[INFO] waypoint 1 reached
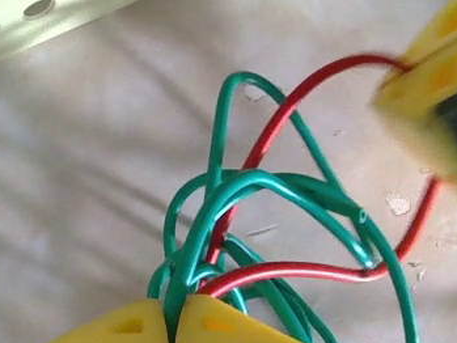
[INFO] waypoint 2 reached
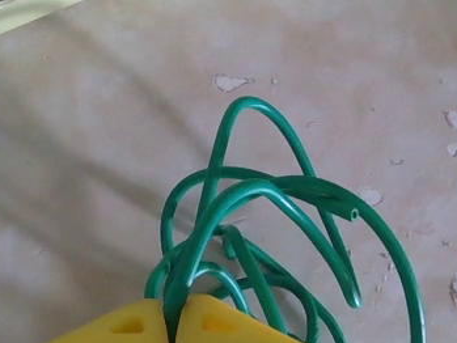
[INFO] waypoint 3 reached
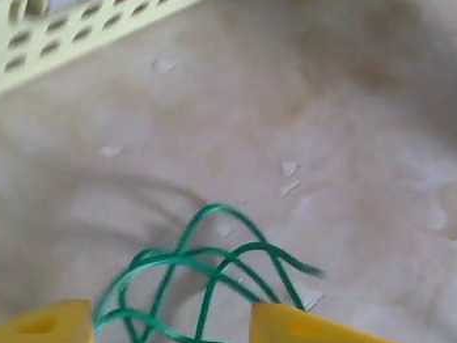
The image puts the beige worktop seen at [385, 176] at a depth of 26.1 centimetres.
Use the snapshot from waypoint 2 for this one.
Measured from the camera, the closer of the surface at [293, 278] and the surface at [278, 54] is the surface at [293, 278].
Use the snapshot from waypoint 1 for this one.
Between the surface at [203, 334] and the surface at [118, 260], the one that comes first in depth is the surface at [203, 334].
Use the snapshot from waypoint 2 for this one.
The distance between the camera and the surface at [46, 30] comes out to 13.9 centimetres.
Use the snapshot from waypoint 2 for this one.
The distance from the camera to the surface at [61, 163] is 13.2 centimetres.
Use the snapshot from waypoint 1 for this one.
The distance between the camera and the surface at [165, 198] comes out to 14.0 centimetres.
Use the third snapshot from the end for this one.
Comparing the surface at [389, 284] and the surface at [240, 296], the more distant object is the surface at [389, 284].
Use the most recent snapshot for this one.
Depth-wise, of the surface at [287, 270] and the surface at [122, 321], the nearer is the surface at [122, 321].
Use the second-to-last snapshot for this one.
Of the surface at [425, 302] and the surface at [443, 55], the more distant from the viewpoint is the surface at [443, 55].
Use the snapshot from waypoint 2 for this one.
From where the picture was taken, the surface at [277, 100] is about 16.0 centimetres away.
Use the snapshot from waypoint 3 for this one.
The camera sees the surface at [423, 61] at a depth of 31.0 centimetres.
